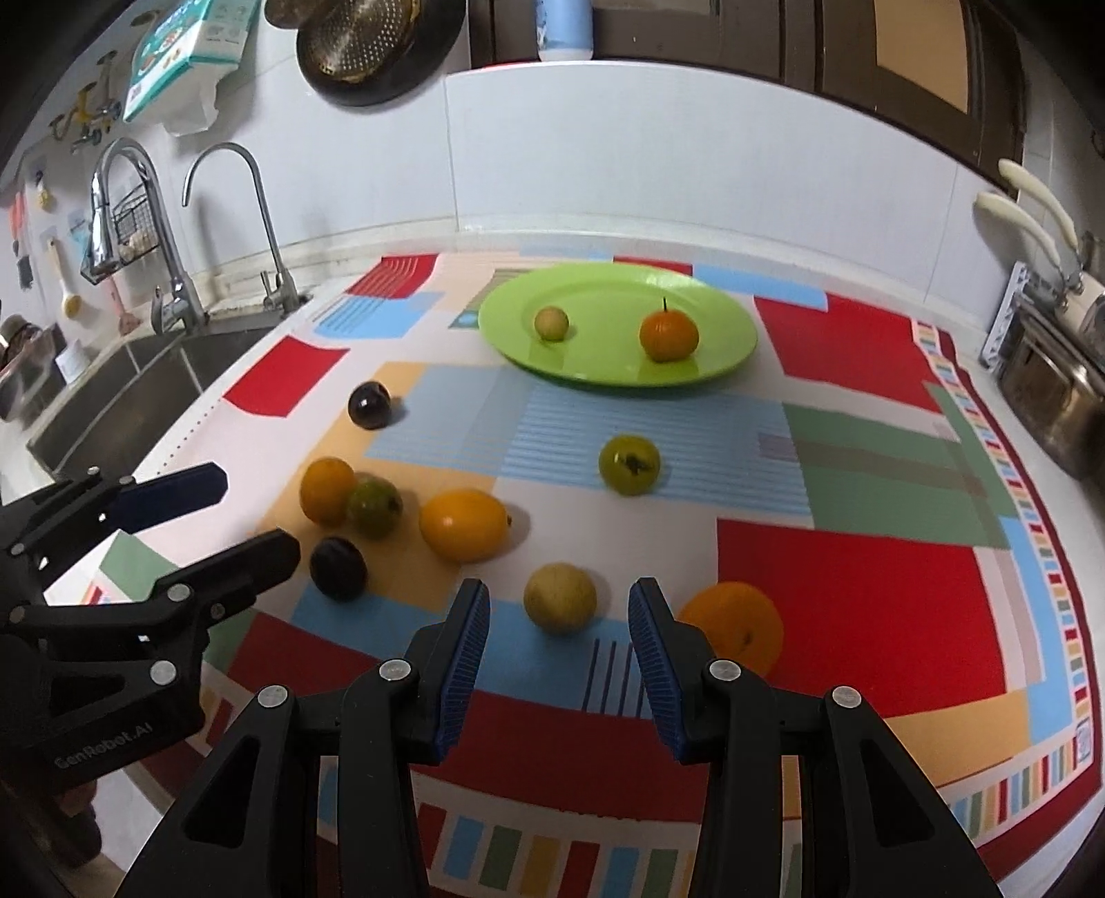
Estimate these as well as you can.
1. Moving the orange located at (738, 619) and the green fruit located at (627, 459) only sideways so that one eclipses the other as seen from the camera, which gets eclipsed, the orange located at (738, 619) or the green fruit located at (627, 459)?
the green fruit
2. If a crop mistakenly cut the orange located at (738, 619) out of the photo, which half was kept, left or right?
left
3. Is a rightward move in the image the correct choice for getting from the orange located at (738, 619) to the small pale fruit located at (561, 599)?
no
